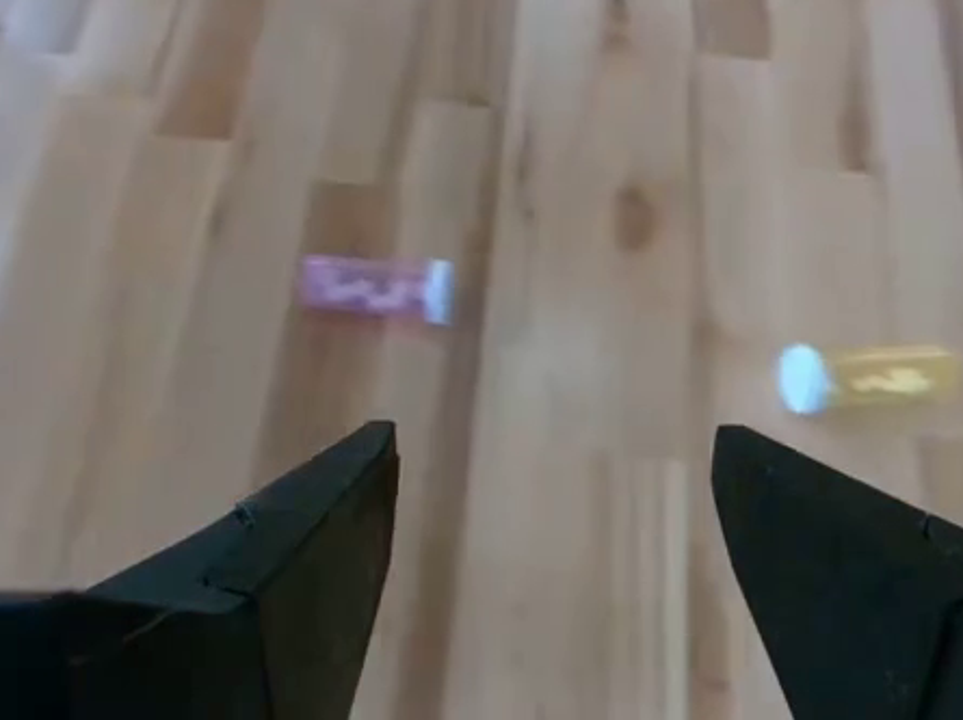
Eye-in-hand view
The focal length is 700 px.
Can you work out the 3D position of the yellow bottle relative to the camera? Please use x right, y down, z forward and give the numbers in inches.

[6.3, 0.6, 11.7]

